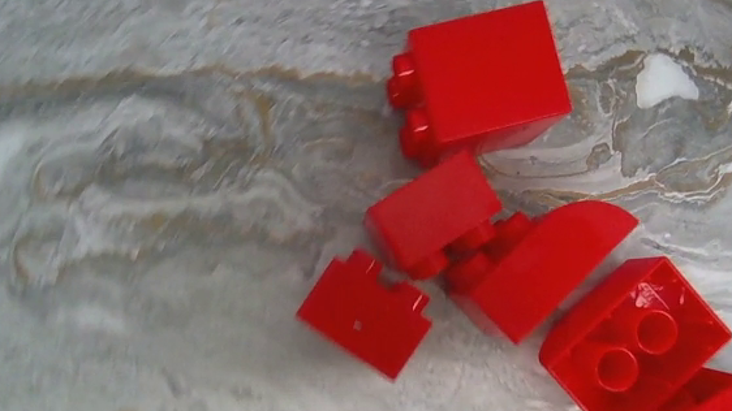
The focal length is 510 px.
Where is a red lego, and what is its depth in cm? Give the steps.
Position in the image: (478, 83)
Edges: (393, 104), (558, 64)
Size in pixels = √((558 − 393)² + (104 − 64)²) = 170 px
Real size ≈ 4.8 cm
Distance = focal length × real size / size in pixels = 510 × 4.8 / 170 = 14.4 cm
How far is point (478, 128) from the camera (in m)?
0.14
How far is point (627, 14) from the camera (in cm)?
17.0
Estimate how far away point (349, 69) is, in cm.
16.6
